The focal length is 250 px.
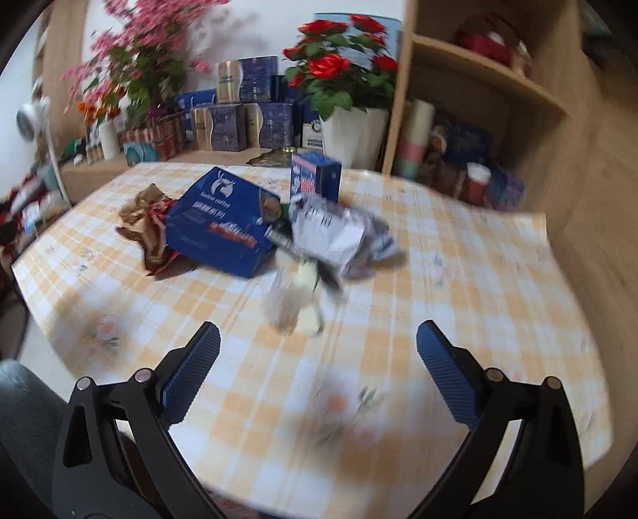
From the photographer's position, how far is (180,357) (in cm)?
7.7

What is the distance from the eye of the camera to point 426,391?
0.190 metres

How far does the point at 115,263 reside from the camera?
0.279 m

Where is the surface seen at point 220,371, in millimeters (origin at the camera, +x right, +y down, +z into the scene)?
(-91, 105, 194)

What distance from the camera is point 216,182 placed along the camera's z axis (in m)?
0.328

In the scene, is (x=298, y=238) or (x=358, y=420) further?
(x=298, y=238)

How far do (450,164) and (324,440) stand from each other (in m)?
0.639

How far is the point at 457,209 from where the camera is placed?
0.478 meters

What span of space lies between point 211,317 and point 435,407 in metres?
0.241

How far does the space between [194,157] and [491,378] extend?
2.962 feet

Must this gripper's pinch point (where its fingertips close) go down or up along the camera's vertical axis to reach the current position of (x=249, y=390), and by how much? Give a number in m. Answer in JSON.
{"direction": "down", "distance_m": 0.081}

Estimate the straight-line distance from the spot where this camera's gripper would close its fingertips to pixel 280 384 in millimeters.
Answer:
105

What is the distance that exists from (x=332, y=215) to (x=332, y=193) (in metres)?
0.077

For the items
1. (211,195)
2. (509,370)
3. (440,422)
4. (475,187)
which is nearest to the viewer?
(440,422)

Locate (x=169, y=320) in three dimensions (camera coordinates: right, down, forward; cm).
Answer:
(-16.4, 7.0, 22.6)

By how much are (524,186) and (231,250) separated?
0.740m

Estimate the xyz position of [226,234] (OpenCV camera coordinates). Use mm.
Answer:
(-104, -24, 261)

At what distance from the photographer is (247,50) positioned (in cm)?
67.8

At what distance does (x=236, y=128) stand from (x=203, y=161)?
0.502 feet

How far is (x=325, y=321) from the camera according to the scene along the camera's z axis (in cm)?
24.8

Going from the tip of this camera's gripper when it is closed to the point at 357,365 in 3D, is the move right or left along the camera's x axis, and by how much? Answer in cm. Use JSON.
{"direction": "right", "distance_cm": 3.4}

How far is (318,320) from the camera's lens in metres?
0.247

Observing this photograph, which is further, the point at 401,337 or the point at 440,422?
the point at 401,337

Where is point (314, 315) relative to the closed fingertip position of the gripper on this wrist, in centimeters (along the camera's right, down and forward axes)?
(-0.6, 2.6, 12.4)

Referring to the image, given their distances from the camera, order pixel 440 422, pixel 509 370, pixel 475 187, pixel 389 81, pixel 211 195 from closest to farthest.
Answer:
1. pixel 440 422
2. pixel 509 370
3. pixel 211 195
4. pixel 389 81
5. pixel 475 187

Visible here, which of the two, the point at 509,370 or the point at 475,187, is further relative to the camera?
the point at 475,187

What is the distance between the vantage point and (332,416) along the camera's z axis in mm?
173
